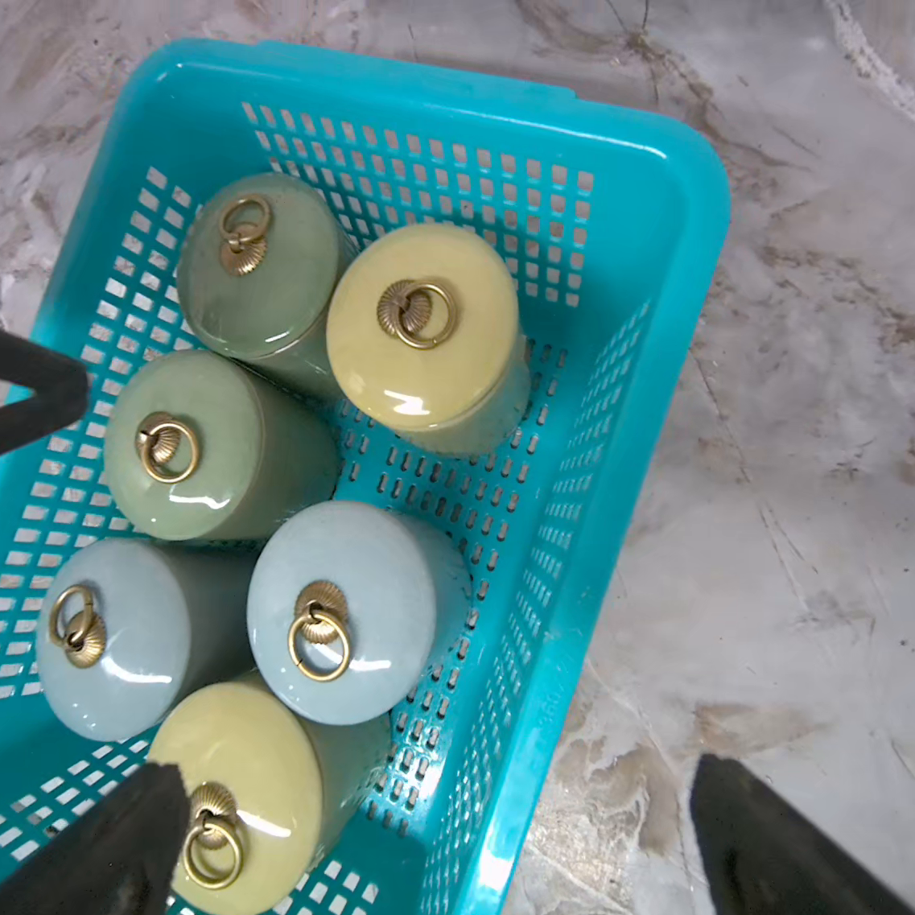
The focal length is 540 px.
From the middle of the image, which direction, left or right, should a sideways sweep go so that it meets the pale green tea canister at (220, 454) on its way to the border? left
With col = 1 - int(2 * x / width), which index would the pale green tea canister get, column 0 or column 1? column 1
